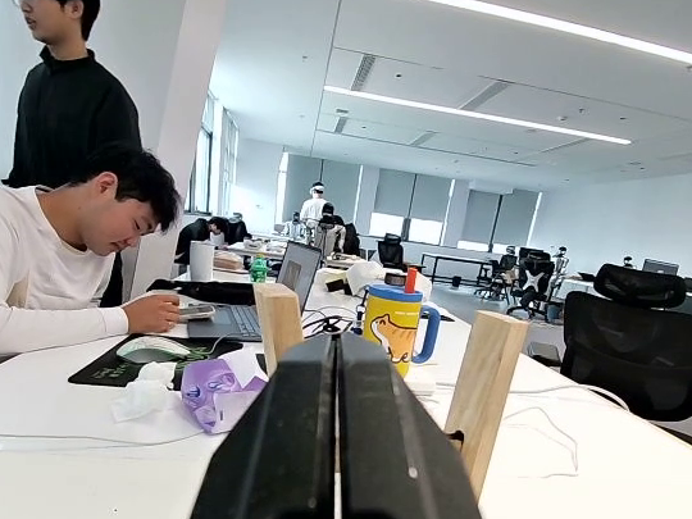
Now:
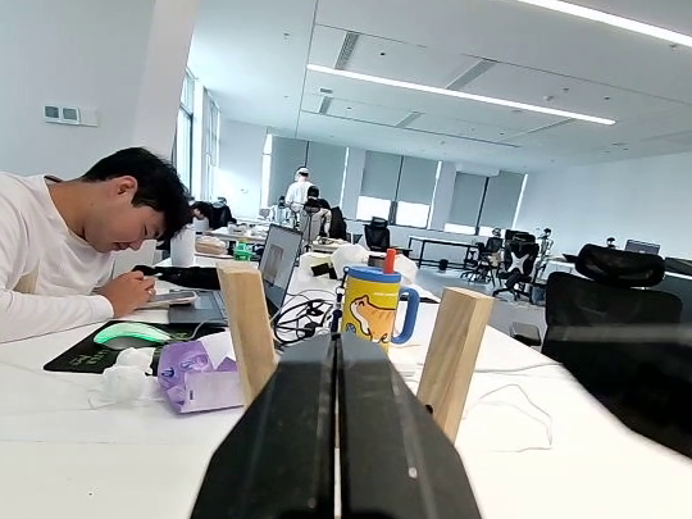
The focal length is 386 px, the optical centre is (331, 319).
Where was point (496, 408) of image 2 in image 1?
[519, 431]
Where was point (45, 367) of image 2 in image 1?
[70, 379]
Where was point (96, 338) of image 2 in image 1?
[119, 352]
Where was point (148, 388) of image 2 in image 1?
[170, 403]
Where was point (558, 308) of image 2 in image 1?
[577, 328]
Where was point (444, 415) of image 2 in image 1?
[476, 442]
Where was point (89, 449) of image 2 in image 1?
[113, 463]
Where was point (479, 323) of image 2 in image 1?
[513, 349]
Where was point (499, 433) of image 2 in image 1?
[523, 458]
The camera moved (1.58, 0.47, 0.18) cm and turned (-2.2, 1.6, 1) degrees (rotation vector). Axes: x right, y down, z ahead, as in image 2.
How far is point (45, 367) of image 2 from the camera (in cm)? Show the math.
Same point in image 1: (70, 379)
Lens distortion: small
With the camera's turn undone = (70, 379) rotated by (2.2, -1.6, -1) degrees = (56, 370)
Shift in x = 56 - 45 = 11 px
Pixels from centre = 56 - 331 = -275 px
Depth = (focal length * move right - pixels from centre * move ahead) / shift = (386 * 1.58 - (-275) * 0.18) / 11 = (609.88 - (-49.5)) / 11 = 659.38 / 11 = 59.9 cm
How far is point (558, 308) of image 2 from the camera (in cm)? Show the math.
Same point in image 1: (577, 328)
Lens distortion: small
With the camera's turn undone = (577, 328) rotated by (2.2, -1.6, -1) degrees = (562, 309)
Shift in x = 562 - 558 = 4 px, too small to triangulate
Depth ~ 162.3 cm
